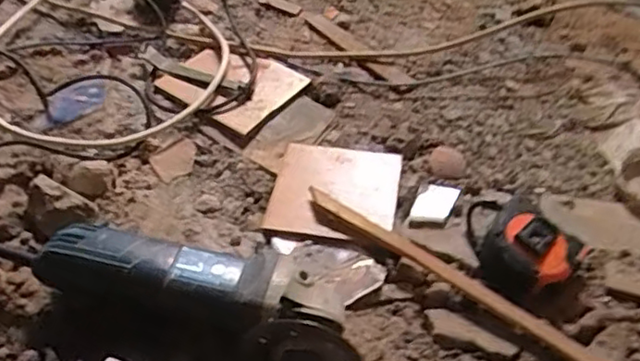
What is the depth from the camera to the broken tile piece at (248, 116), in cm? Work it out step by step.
Edges: (215, 119), (283, 64)
Real size across the line of sight: about 10.7 cm
Size in pixels = sqrt((283 - 215)^2 + (119 - 64)^2) = 87 px
Focal length: about 630 px
Depth = focal length * real size / size in pixels = 630 * 10.7 / 87 = 77.5 cm
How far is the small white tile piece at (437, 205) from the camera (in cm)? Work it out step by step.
Edges: (408, 219), (461, 189)
Real size across the line of sight: about 6.4 cm
Size in pixels = sqrt((461 - 408)^2 + (219 - 189)^2) = 61 px
Depth = focal length * real size / size in pixels = 630 * 6.4 / 61 = 66.1 cm
